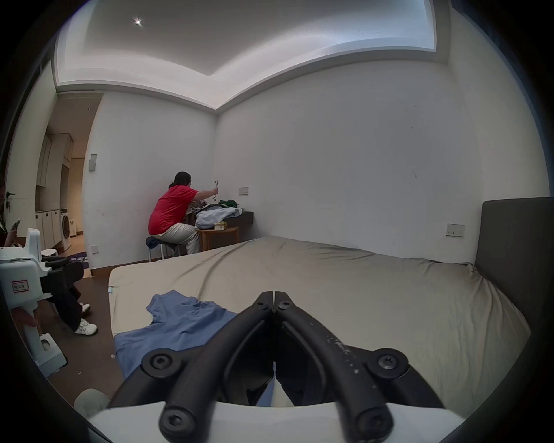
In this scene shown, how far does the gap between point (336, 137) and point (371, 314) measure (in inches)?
53.46

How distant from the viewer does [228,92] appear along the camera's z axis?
6.614 feet

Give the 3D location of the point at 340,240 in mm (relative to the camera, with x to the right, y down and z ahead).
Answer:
(541, 162, 1333)

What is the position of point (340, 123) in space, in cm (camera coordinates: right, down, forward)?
(56.1, -88.4, 122.6)

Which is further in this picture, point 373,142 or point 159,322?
point 373,142

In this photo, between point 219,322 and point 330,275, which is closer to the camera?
point 219,322

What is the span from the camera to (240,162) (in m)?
1.985

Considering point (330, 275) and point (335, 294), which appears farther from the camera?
point (330, 275)

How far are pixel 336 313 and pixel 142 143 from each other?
252.1cm

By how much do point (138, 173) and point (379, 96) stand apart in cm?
271.4

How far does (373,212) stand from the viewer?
1.149 m

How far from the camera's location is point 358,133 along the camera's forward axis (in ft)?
3.761

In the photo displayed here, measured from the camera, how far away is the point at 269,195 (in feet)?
5.729

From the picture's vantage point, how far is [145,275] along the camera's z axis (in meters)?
0.631

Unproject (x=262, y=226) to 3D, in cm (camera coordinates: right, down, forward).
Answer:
(-16.5, 4.8, 184.4)

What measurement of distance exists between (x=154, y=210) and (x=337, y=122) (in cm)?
205.0

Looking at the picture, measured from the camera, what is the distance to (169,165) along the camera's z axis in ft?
5.972

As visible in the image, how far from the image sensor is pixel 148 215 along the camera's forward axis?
5.488 feet

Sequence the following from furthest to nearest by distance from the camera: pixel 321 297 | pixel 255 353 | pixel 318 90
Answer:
pixel 318 90 > pixel 321 297 > pixel 255 353

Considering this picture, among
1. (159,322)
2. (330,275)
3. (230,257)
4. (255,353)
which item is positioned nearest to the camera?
(255,353)

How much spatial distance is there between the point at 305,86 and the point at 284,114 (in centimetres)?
41.1

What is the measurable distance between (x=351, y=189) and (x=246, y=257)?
0.972 m

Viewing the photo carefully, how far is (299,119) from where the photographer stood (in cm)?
145.5
